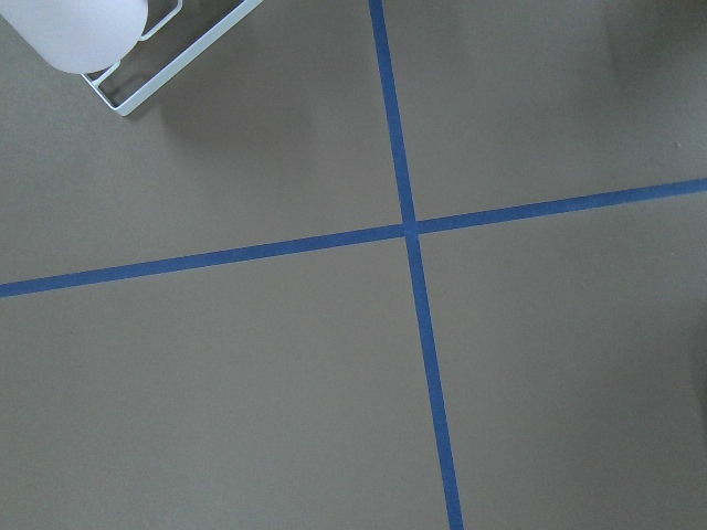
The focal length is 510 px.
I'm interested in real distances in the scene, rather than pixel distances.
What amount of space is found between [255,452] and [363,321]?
0.12 metres

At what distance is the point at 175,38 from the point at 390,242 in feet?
0.72

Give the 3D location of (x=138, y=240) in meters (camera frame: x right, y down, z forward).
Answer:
(-0.158, -0.020, 0.376)

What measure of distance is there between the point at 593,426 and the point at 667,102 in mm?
238

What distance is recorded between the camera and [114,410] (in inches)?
14.66

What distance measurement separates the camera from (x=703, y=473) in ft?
1.17

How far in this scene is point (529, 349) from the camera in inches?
14.35

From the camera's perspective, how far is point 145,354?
37.3 centimetres

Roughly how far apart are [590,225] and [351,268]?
17.3cm

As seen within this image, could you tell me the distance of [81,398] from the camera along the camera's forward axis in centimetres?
37.3

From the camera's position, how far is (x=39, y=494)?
1.221 ft

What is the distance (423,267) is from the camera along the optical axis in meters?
0.37

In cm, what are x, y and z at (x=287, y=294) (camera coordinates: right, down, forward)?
(-4.8, 1.9, 37.1)

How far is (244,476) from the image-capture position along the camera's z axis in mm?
368

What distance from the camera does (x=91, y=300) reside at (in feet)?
1.23

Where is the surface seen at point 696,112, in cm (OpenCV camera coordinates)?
(24.6, -11.2, 36.7)

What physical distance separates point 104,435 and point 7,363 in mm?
90

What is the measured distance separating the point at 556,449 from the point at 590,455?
0.079ft
